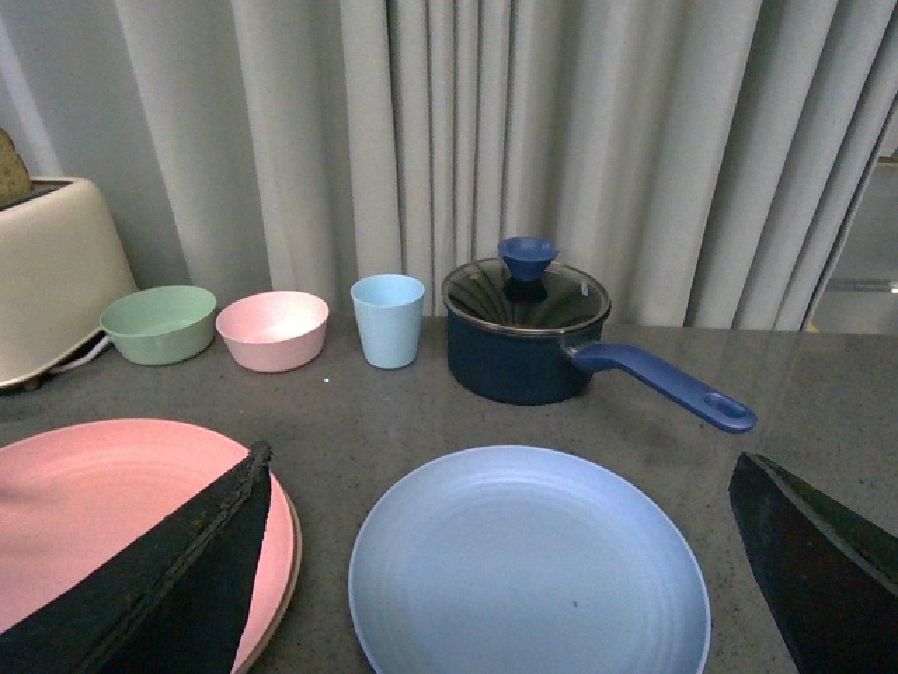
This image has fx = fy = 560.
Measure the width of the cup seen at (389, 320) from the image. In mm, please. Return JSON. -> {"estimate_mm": 67}
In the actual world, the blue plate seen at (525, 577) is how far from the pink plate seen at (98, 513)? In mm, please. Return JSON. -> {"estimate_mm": 317}
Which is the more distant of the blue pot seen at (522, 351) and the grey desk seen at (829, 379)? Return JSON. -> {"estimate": "grey desk"}
